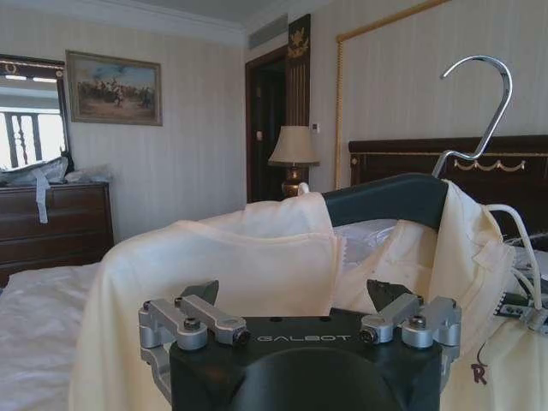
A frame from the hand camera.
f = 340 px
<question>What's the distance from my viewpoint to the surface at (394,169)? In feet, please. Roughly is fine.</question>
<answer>7</answer>
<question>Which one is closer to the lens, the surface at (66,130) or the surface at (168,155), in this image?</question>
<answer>surface at (66,130)</answer>
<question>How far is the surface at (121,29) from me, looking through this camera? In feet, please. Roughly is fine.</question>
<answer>10</answer>
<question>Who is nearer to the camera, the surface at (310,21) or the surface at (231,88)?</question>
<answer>surface at (310,21)</answer>
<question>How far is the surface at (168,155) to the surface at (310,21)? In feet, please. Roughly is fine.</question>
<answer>6</answer>
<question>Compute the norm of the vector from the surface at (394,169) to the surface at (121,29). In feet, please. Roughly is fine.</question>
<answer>9</answer>
